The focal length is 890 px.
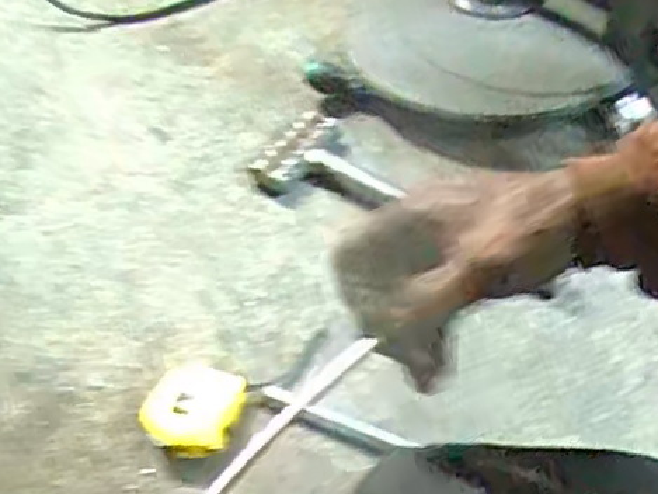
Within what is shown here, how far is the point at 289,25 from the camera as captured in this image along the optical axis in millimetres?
1070

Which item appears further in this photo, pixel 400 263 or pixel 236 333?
pixel 236 333

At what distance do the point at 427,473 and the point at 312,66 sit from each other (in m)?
0.64

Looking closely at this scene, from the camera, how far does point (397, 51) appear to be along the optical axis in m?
0.94

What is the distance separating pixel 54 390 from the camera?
30.97 inches

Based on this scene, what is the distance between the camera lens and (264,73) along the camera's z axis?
1.04 meters

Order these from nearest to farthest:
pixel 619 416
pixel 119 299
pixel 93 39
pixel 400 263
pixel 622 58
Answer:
pixel 400 263, pixel 619 416, pixel 119 299, pixel 622 58, pixel 93 39

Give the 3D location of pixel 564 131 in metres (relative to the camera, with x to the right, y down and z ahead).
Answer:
(0.244, -0.120, 0.926)

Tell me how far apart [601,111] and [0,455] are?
66.2 centimetres

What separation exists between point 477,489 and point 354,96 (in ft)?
1.95

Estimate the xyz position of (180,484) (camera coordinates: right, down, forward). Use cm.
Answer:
(-12.0, 19.2, 72.3)

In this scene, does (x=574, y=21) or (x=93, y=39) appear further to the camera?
(x=93, y=39)

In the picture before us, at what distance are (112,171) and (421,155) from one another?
32.3 cm

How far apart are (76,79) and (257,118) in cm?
22.0

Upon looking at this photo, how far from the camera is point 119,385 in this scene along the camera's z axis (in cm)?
78.5

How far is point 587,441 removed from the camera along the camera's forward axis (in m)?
0.73

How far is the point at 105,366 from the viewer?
0.80 meters

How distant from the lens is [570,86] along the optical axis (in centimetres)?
91.7

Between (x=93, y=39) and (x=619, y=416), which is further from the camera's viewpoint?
(x=93, y=39)

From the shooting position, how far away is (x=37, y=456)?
74.5cm

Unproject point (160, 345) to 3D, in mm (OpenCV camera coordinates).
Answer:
(-152, 90, 808)

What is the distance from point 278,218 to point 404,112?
169 millimetres

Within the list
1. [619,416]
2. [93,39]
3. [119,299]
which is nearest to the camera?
[619,416]
